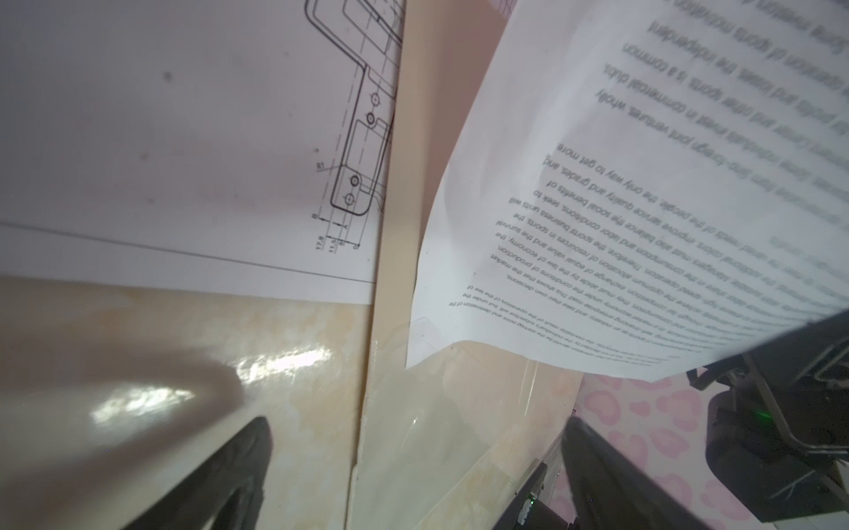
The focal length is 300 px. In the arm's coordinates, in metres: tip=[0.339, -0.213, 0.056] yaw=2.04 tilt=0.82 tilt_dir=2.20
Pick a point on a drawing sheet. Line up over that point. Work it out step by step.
Drawing sheet: at (196, 127)
Going straight down, the gripper lands at: (328, 363)
Error right in the image ≈ -0.030 m
Error up in the image ≈ 0.085 m
Image right, in the arm's axes = (cos(yaw), sin(yaw)) = (cos(2.04), sin(2.04)) = (-0.452, 0.892)
Image up, in the arm's axes = (-sin(yaw), cos(yaw)) = (-0.892, -0.452)
Move = error right × image right + error up × image up = -0.030 × (-0.452, 0.892) + 0.085 × (-0.892, -0.452) = (-0.062, -0.065) m
Goal = tip + move = (0.339, -0.213) + (-0.062, -0.065) = (0.277, -0.278) m
Distance to move = √((-0.062)² + (-0.065)²) = 0.090 m
Lined up already (within 0.02 m)? 0.090 ≥ 0.02, so no
